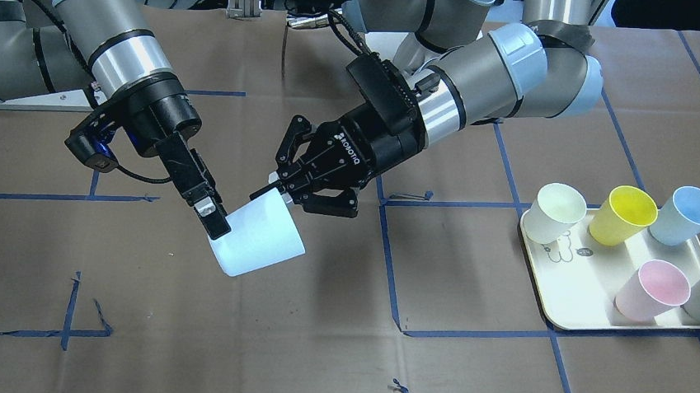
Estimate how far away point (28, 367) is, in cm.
81.4
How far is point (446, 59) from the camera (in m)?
0.595
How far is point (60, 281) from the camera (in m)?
0.882
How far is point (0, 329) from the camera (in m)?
0.838
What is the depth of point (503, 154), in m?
1.046
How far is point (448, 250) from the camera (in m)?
0.941
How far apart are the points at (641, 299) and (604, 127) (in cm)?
40.4
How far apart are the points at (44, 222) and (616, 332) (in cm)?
91.4
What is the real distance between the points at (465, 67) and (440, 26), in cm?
45.5
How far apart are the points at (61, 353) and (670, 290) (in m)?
0.907
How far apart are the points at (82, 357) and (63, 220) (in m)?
0.243
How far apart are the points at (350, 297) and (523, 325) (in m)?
0.268
